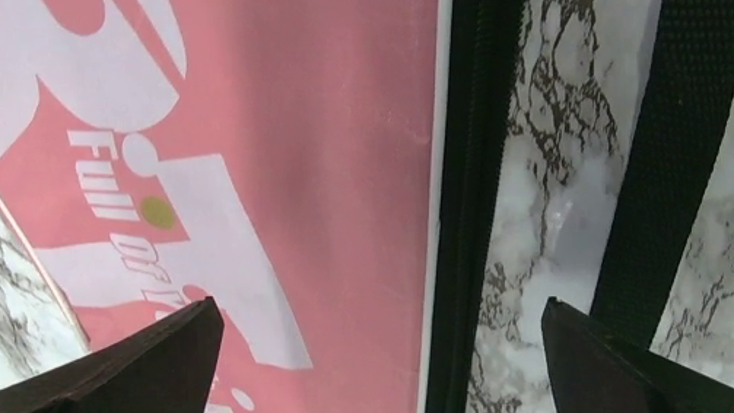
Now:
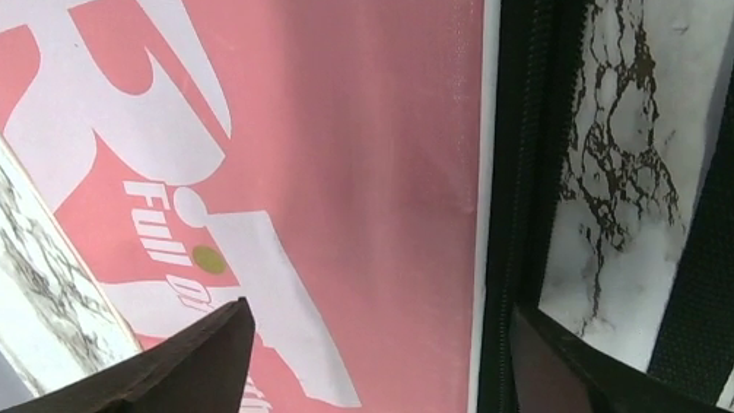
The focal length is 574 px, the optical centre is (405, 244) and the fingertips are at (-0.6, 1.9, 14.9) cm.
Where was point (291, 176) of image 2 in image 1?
[247, 115]
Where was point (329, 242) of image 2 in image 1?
[284, 186]
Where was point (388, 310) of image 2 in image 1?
[343, 256]
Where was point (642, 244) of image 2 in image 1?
[585, 177]
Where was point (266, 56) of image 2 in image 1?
out of view
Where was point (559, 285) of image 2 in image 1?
[508, 224]
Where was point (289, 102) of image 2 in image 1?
[248, 37]
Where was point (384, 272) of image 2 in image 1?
[339, 214]
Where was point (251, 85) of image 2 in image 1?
[209, 20]
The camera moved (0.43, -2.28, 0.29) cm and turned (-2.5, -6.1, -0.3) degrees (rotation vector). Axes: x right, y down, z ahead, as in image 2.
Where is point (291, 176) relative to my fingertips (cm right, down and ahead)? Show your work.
Match in image 1: (247, 115)
Lens distortion: small
With the camera's turn undone = (247, 115) rotated by (2.5, 6.1, 0.3) degrees = (311, 91)
Parallax in y = 91 - 176 = -85 px
Pixels from centre = 91 - 244 = -153 px
Depth = (focal length * move down - pixels from centre * move ahead) / parallax = (574 * (-2.28) - (-153) * 0.29) / (-85) = (-1308.72 - (-44.37)) / (-85) = -1264.35 / (-85) = 14.9 cm
Right of the camera = (x - centre x) * depth / focal length = (291 - 405) * 14.9 / 574 = -3.0 cm
Down from the camera = (y - centre y) * depth / focal length = (176 - 244) * 14.9 / 574 = -1.8 cm
Offset = (right, down, depth) - fingertips = (-3.0, -1.8, 14.9) - (-0.6, 1.9, 14.9) = (-2.4, -3.7, 0.0) cm
Is that point where the fingertips would close? no
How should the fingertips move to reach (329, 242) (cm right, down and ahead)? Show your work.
Match in image 1: (284, 186)
Lens distortion: small
With the camera's turn undone = (284, 186) rotated by (2.5, 6.1, 0.3) degrees = (347, 161)
Parallax in y = 161 - 242 = -81 px
Pixels from centre = 161 - 244 = -83 px
Depth = (focal length * move down - pixels from centre * move ahead) / parallax = (574 * (-2.28) - (-83) * 0.29) / (-81) = (-1308.72 - (-24.07)) / (-81) = -1284.65 / (-81) = 15.9 cm
Right of the camera = (x - centre x) * depth / focal length = (329 - 405) * 15.9 / 574 = -2.1 cm
Down from the camera = (y - centre y) * depth / focal length = (242 - 244) * 15.9 / 574 = -0.1 cm
Offset = (right, down, depth) - fingertips = (-2.1, -0.1, 15.9) - (-0.6, 1.9, 14.9) = (-1.5, -2.0, 1.0) cm
Is that point where the fingertips would close? no
